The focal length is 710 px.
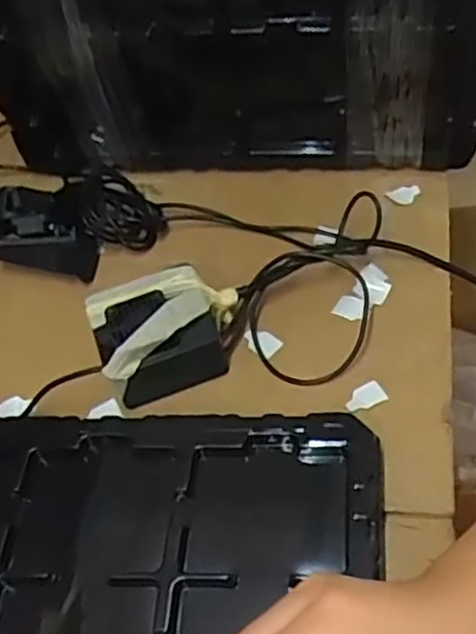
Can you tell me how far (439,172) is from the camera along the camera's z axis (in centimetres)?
57.0

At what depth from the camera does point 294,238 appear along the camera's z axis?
558mm

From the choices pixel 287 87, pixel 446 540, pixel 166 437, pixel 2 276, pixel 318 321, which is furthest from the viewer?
pixel 287 87

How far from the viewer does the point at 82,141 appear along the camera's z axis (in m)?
0.603

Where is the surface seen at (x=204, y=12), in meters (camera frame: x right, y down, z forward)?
(-0.026, -0.254, 0.634)

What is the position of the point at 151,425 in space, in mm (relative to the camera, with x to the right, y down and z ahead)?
(-54, 70, 455)

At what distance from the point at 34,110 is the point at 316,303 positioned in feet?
0.877

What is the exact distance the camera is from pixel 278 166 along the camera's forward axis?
0.596 m

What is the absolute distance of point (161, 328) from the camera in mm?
457

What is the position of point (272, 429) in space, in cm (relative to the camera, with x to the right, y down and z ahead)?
(2.2, 7.0, 43.6)

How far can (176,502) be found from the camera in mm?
421

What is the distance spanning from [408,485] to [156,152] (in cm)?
34.5

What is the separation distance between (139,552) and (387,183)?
1.147 feet

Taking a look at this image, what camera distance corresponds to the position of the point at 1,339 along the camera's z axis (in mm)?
584

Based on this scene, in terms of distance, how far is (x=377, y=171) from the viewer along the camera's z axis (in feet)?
1.904

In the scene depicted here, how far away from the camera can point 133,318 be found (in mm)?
464

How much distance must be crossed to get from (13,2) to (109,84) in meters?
0.079

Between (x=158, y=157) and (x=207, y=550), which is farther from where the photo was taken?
(x=158, y=157)

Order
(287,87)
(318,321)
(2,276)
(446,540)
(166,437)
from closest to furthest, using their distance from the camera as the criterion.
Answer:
1. (446,540)
2. (166,437)
3. (318,321)
4. (2,276)
5. (287,87)

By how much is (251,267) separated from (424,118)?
176mm

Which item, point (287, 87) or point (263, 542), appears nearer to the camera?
point (263, 542)

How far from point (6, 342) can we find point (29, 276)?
57 mm
